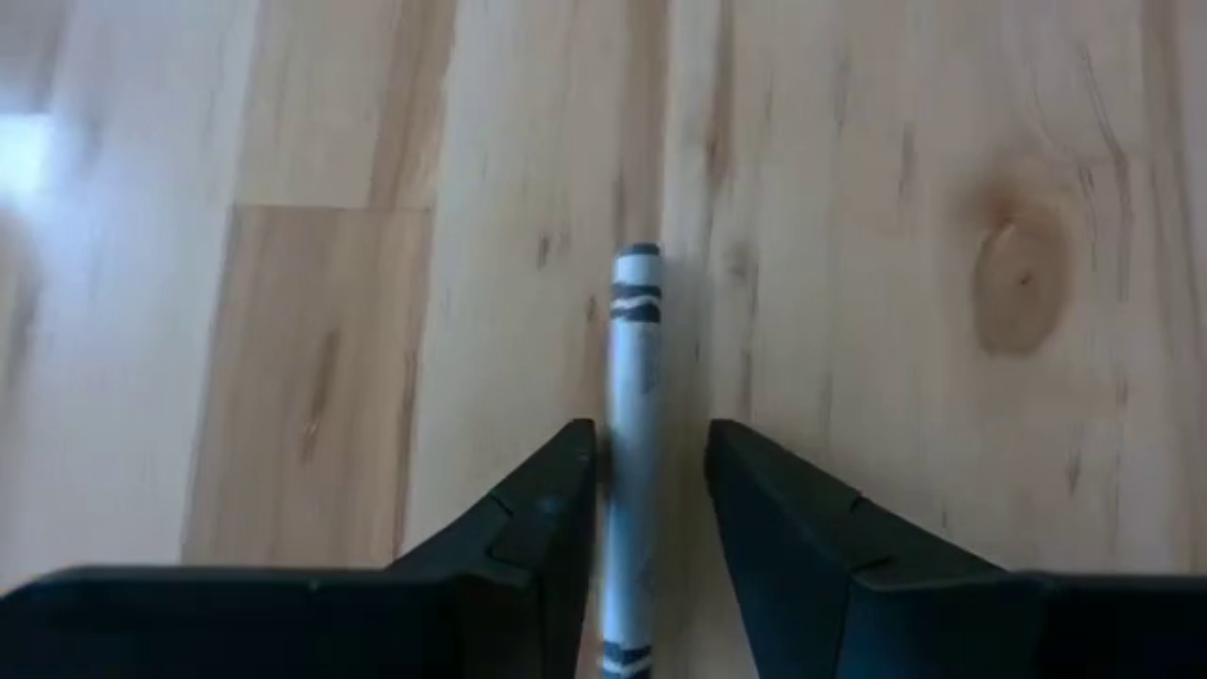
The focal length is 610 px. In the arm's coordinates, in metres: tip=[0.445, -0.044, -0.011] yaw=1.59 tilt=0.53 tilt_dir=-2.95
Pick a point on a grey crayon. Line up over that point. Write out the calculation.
Grey crayon: pixel (636, 380)
Where the gripper would land: (663, 451)
Gap right in the image: about -0.005 m
Gap up in the image: about 0.012 m
Image right, in the arm's axes = (cos(yaw), sin(yaw)) = (cos(1.59), sin(1.59)) = (-0.019, 1.000)
Image up, in the arm's axes = (-sin(yaw), cos(yaw)) = (-1.000, -0.019)
Move = gap right * image right + gap up * image up = -0.005 * (-0.019, 1.000) + 0.012 * (-1.000, -0.019) = (-0.012, -0.005) m
New position = tip + move = (0.445, -0.044) + (-0.012, -0.005) = (0.433, -0.049) m
Length of the move = sqrt((-0.012)^2 + (-0.005)^2) = 0.013 m
Lined up to begin with (within 0.02 m)? 0.013 < 0.02, so yes
